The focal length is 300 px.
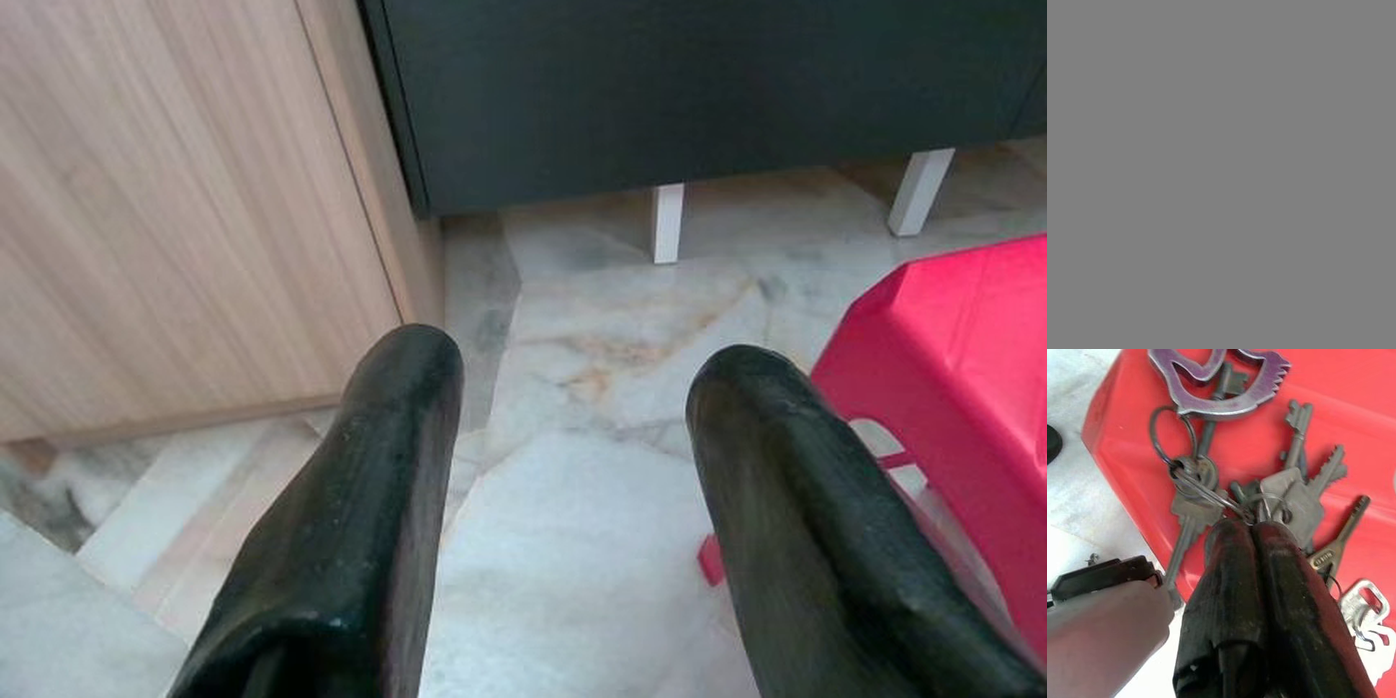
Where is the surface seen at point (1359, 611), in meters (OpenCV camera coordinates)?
(0.059, 0.038, 0.123)

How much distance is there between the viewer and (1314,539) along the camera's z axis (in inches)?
4.89

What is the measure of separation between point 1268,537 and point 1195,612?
0.034m

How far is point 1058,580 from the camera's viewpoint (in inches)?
10.48

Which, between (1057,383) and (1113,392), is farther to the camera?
(1057,383)

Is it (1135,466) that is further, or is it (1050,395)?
(1050,395)

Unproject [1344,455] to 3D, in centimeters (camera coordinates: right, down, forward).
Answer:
(5.5, -3.1, 12.7)

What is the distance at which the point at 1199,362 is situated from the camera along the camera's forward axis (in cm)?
11.9

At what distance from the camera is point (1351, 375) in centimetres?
12.8

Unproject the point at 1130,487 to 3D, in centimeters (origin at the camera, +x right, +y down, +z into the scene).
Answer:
(-3.7, -1.4, 12.1)

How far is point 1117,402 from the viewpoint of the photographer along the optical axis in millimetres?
118

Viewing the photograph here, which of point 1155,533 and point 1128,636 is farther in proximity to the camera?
point 1128,636

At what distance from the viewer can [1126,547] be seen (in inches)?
21.64

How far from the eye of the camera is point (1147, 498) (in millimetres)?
121

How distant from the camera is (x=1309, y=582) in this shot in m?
0.061

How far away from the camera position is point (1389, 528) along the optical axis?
130 mm

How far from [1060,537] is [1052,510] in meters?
0.050

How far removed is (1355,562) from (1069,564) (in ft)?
1.743

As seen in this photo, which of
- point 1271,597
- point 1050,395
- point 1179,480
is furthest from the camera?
point 1050,395

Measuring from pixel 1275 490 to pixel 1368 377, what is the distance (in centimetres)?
7.4

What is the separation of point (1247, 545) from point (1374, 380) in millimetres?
110

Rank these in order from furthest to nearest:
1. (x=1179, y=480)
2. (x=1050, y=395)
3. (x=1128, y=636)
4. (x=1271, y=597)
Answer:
(x=1050, y=395)
(x=1128, y=636)
(x=1179, y=480)
(x=1271, y=597)

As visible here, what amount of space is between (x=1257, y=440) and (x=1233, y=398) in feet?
0.065
